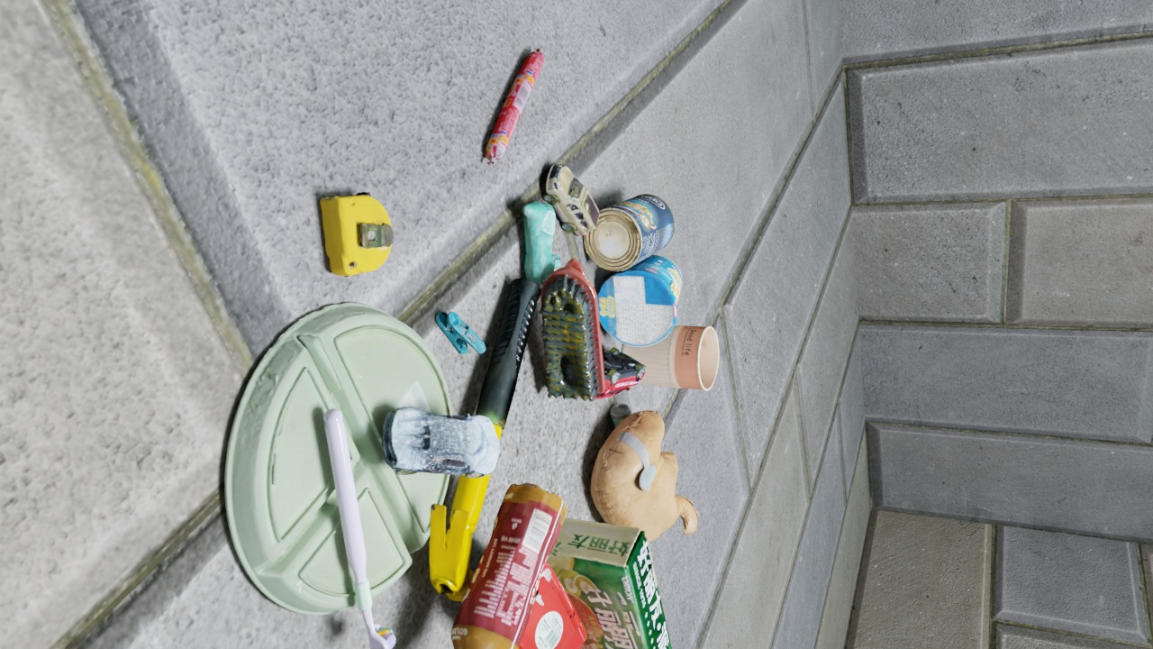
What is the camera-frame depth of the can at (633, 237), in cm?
98.4
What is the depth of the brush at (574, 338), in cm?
85.6
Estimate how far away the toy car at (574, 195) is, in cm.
89.3
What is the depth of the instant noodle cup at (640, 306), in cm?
102.6
